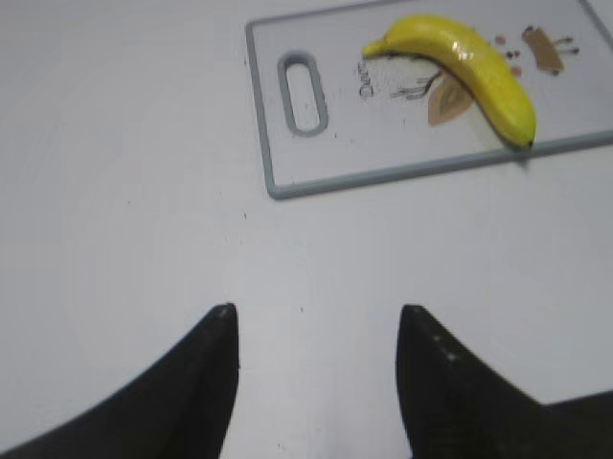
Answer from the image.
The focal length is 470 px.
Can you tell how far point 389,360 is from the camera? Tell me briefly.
Approximately 0.345 m.
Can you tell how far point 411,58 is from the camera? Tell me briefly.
Approximately 0.479 m.
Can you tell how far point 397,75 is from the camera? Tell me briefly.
Approximately 0.470 m.
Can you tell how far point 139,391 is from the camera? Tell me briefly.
Approximately 0.078 m.
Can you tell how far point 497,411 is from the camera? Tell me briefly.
Approximately 0.073 m.
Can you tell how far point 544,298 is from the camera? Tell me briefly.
Approximately 0.360 m.
